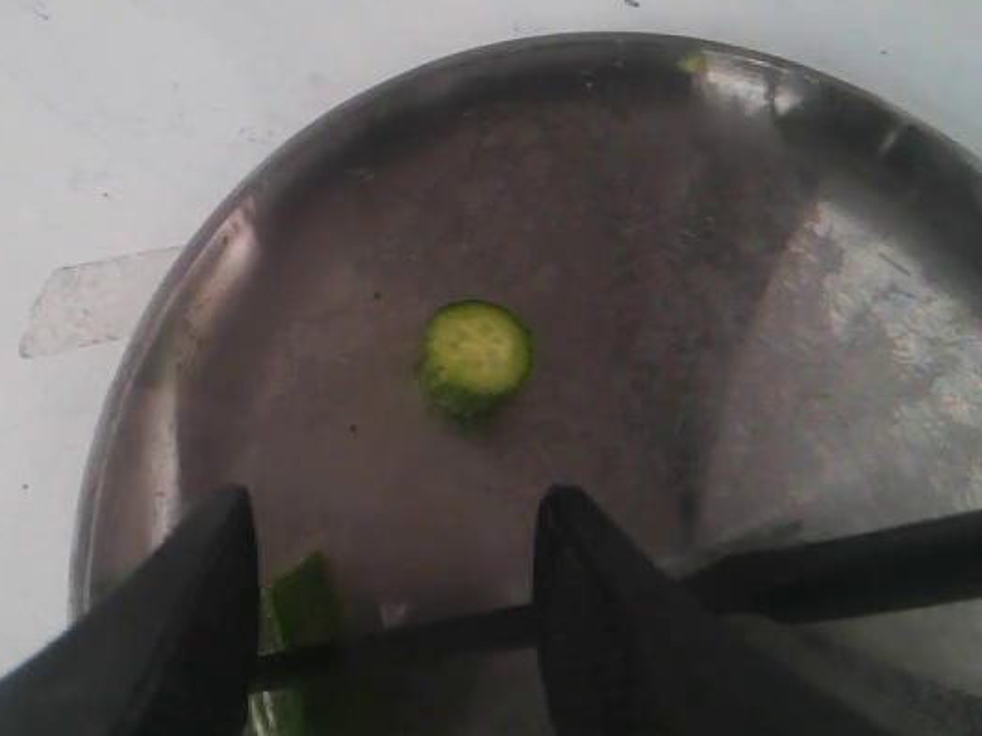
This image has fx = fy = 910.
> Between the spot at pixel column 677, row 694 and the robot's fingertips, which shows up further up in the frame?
The robot's fingertips.
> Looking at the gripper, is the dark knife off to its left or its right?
Right.
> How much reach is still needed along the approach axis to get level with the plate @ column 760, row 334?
10.8 cm.
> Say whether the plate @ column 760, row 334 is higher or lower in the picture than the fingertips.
Higher.
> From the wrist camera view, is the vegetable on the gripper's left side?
Yes.
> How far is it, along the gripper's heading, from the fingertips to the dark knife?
5.1 cm.
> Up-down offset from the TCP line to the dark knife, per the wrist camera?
5.8 cm down.
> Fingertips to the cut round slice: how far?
8.3 cm.
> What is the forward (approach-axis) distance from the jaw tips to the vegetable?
3.6 cm.
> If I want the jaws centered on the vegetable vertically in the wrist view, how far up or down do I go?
6.6 cm down.
